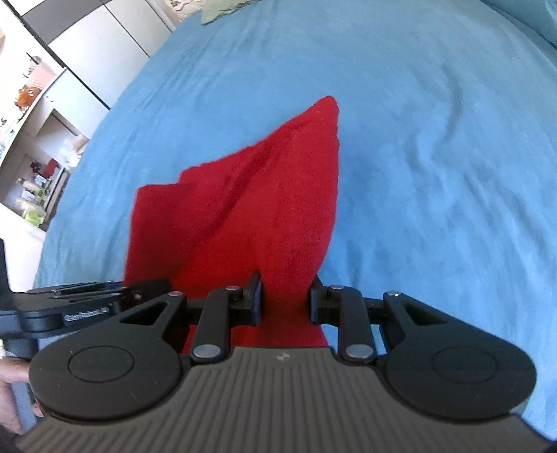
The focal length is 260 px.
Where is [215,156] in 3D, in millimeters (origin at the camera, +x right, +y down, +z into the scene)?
(-81, -81, 302)

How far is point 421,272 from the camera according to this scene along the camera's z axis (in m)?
0.152

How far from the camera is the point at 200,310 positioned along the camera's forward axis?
88mm

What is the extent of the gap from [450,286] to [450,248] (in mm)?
27

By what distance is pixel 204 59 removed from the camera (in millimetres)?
552

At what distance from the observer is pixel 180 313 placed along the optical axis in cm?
8.0

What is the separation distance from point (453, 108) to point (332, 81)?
15.3 cm

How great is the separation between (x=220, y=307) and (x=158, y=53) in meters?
1.243

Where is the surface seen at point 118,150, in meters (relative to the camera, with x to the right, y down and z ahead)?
(-0.361, -0.162, 0.478)

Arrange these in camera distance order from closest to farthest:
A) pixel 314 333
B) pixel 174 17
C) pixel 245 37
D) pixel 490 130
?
pixel 314 333, pixel 490 130, pixel 245 37, pixel 174 17

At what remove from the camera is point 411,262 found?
6.25 inches

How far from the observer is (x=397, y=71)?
0.823ft

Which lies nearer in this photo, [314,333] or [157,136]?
[314,333]

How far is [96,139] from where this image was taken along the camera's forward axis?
0.610 m

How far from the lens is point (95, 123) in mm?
869

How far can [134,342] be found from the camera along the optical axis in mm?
56

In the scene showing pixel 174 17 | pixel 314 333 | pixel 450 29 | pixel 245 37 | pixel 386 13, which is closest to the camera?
pixel 314 333

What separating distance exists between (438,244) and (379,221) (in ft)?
0.154

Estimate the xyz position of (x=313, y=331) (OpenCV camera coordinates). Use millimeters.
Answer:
(15, 53, 119)

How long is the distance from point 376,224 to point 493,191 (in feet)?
0.330

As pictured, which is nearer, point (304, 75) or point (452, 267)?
point (452, 267)

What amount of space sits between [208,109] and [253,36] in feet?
0.980

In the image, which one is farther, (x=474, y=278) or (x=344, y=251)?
(x=344, y=251)
